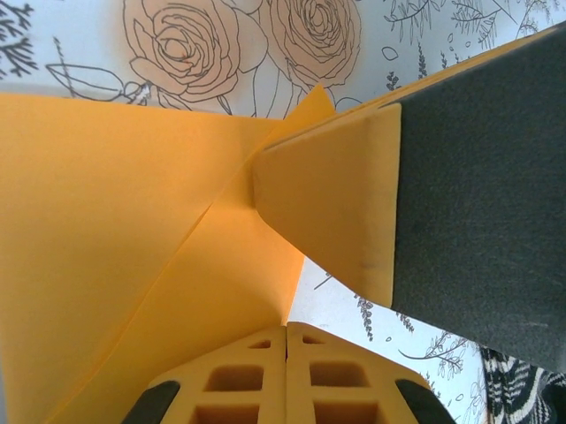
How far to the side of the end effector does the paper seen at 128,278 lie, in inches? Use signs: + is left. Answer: 1.3
